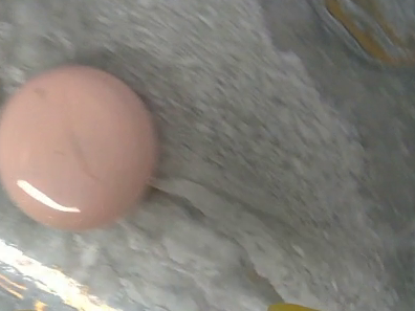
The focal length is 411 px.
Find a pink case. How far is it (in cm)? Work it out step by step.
Position in the image: (75, 147)
Opposite edges: (17, 91), (132, 206)
Span in pixels = √((132 - 17)² + (206 - 91)²) = 163 px
True span ≈ 4.7 cm
Distance = focal length × true span / span in pixels = 411 × 4.7 / 163 = 11.9 cm
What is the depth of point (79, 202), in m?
0.115
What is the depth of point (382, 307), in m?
0.123
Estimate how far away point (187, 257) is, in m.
0.133
